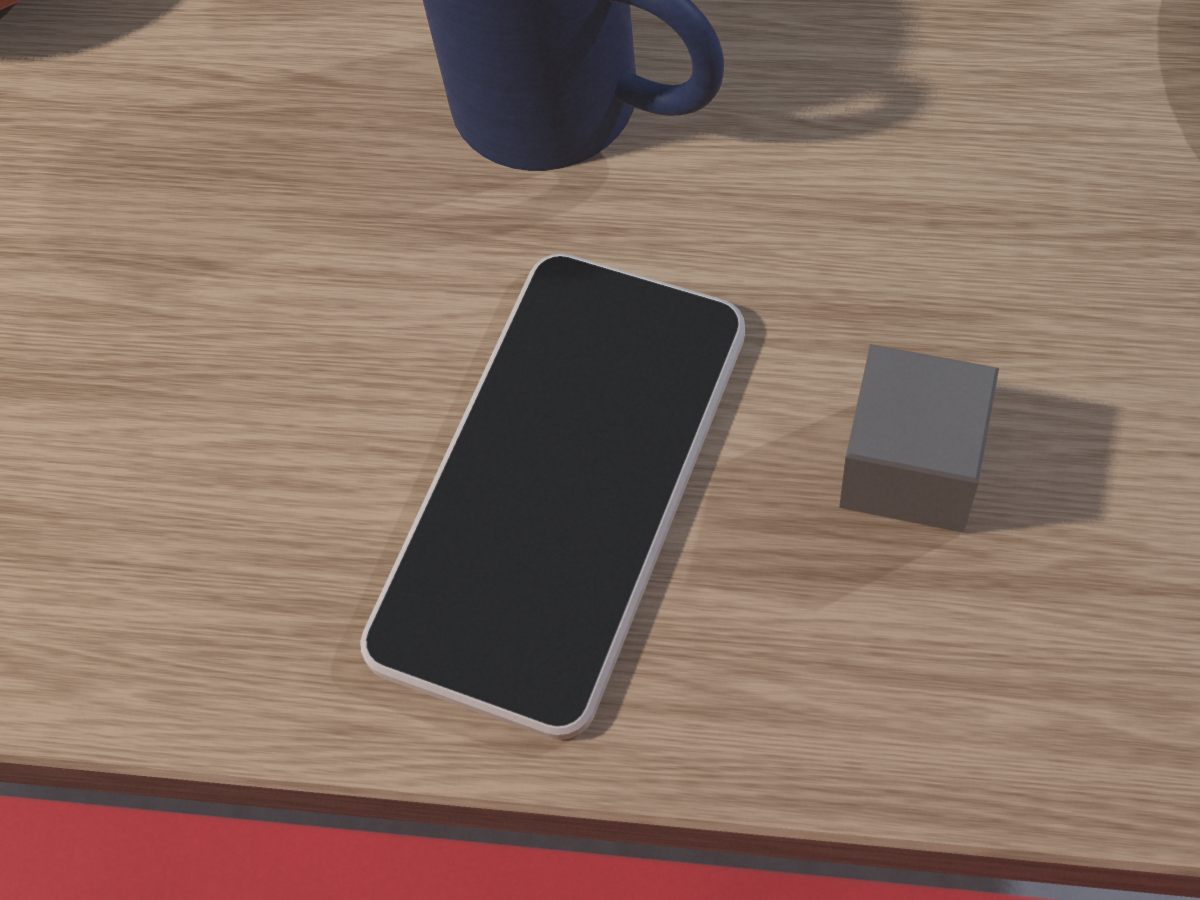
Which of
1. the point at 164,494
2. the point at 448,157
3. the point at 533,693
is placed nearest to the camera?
the point at 533,693

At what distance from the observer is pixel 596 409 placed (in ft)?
1.749

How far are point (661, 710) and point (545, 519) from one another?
67 mm

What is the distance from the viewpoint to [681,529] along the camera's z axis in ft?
1.715

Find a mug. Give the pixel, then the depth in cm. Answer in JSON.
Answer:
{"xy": [560, 74], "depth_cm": 54.0}

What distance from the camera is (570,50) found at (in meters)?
0.532

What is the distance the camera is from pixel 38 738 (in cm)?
50.9

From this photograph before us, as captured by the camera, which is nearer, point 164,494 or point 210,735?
point 210,735

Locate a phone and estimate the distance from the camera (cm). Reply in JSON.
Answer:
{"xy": [555, 496], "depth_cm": 52.1}

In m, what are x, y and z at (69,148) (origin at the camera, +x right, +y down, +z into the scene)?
(-0.185, -0.105, 0.602)

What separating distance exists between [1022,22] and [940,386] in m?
0.170

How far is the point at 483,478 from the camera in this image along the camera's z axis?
52.6 cm

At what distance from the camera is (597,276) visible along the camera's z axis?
0.554 meters

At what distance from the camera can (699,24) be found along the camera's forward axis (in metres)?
0.519

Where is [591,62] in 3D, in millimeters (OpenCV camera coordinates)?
(-3, -122, 543)

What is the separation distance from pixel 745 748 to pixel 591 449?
4.02 inches

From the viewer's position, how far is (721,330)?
0.542m

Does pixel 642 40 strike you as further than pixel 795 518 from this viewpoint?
Yes

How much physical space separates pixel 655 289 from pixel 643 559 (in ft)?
0.303
